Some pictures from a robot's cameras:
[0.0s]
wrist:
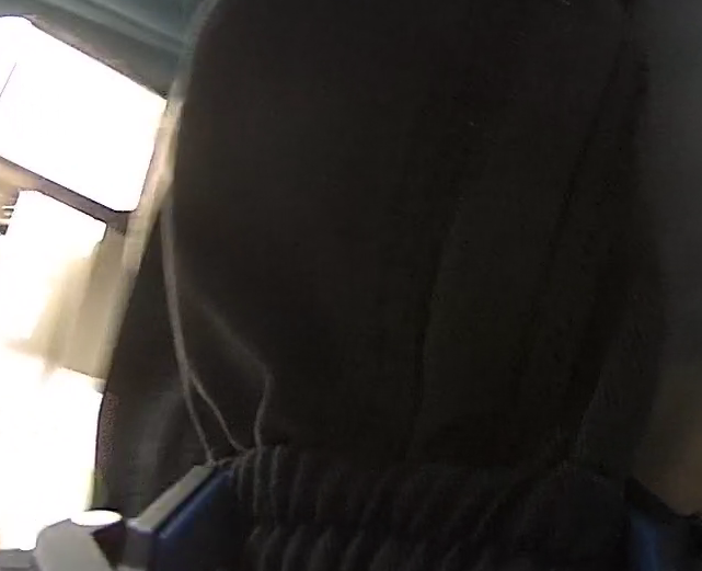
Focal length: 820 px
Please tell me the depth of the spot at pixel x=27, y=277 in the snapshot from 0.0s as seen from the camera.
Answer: approximately 1.45 metres
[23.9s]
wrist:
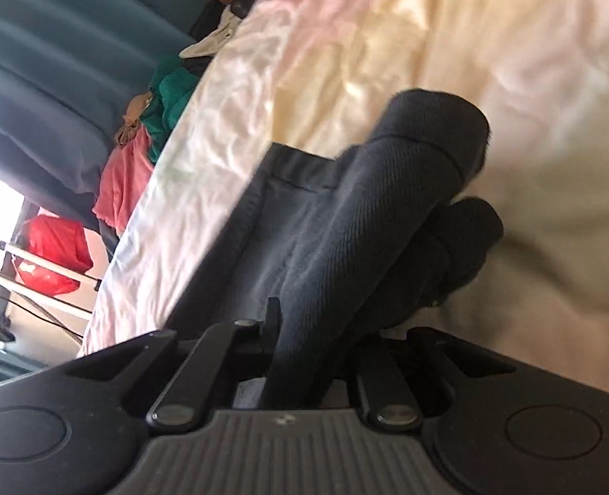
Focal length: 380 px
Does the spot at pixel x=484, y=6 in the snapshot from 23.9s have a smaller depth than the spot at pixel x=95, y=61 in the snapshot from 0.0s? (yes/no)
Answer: yes
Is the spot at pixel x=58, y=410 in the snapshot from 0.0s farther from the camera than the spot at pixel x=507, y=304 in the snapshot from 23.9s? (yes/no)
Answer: yes
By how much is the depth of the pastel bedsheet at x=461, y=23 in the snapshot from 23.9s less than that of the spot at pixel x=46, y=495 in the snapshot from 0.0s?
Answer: 1.02 metres
